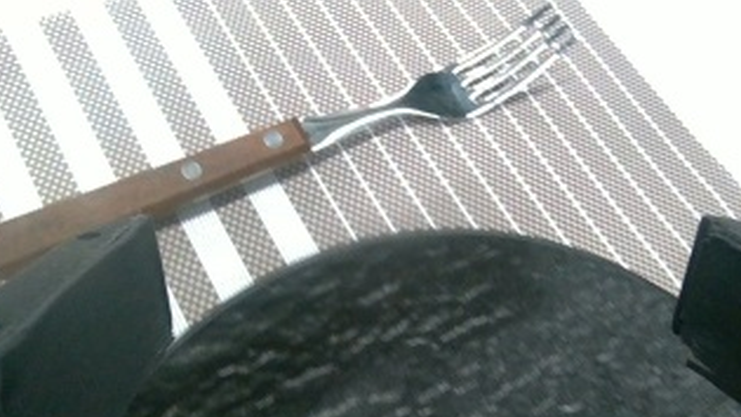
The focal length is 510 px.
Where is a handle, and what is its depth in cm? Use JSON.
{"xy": [156, 192], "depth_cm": 15.2}
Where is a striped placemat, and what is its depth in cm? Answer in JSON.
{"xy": [59, 102], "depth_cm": 16.8}
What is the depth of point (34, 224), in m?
0.142
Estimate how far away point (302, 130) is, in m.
0.163
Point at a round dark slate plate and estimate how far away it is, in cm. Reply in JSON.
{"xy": [434, 404], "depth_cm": 13.8}
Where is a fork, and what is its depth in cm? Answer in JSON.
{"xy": [457, 93], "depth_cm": 18.7}
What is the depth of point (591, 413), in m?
0.142
